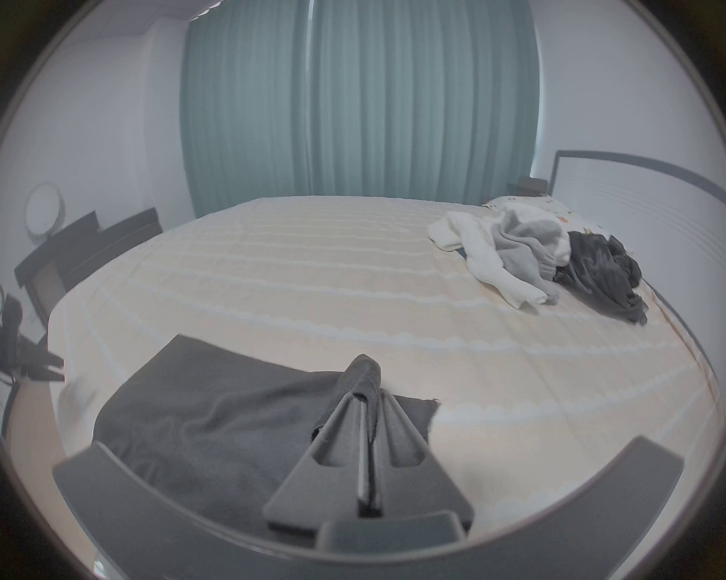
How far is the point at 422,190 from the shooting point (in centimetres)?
131.8

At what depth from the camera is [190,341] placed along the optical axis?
16.1cm

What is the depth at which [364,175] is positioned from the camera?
1.34 metres

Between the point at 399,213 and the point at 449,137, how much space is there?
96.8 centimetres

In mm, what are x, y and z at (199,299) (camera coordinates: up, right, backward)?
(-14, -258, -256)

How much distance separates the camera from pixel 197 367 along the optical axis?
13.6cm

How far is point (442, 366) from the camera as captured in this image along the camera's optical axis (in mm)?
170

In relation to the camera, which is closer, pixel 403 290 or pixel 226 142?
pixel 403 290

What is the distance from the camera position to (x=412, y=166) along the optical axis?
123.8 cm

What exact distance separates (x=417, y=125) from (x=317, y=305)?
58.18 inches

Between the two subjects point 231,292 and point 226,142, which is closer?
point 231,292

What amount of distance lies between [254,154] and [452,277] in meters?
1.94

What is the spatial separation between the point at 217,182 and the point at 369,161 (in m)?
1.59

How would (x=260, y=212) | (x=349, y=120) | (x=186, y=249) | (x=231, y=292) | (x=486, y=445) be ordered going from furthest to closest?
(x=349, y=120) → (x=260, y=212) → (x=186, y=249) → (x=231, y=292) → (x=486, y=445)

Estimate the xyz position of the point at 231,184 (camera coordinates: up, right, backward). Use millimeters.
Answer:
(1047, -1290, -1572)

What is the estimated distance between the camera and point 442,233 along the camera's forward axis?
1.367 feet

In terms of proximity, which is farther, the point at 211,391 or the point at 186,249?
the point at 186,249

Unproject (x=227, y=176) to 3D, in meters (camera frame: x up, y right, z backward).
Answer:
(1.127, -1.341, -1.532)

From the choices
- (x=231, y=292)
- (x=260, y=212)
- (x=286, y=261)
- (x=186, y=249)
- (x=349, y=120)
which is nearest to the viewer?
(x=231, y=292)

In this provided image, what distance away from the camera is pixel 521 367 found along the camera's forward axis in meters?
0.16

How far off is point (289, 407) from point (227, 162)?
7.356 ft

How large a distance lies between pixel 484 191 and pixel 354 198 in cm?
102.6

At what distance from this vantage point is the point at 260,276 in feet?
1.02
